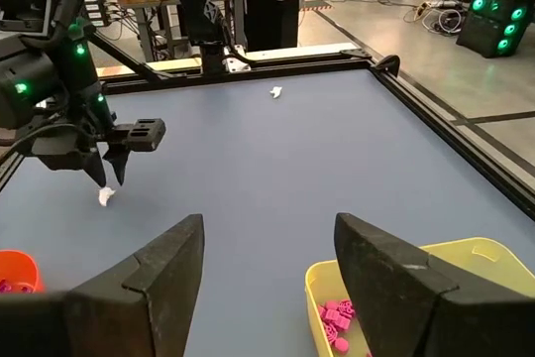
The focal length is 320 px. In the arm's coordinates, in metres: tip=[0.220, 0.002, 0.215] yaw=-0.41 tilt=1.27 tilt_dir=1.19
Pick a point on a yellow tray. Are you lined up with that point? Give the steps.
Yellow tray: at (477, 254)
Where the gripper would land, going straight down: below the picture
Error right in the picture ≈ 0.202 m
Error up in the picture ≈ 0.120 m
Picture right, in the arm's axes = (cos(yaw), sin(yaw)) = (cos(-0.41), sin(-0.41)) = (0.917, -0.399)
Picture up, in the arm's axes = (-sin(yaw), cos(yaw)) = (0.399, 0.917)
Move = error right × picture right + error up × picture up = 0.202 × (0.917, -0.399) + 0.120 × (0.399, 0.917) = (0.233, 0.029) m
Target = tip + move = (0.220, 0.002) + (0.233, 0.029) = (0.453, 0.031) m
Length of the move = √(0.233² + 0.029²) = 0.235 m
Lined up (within 0.02 m)? 0.235 ≥ 0.02, so no
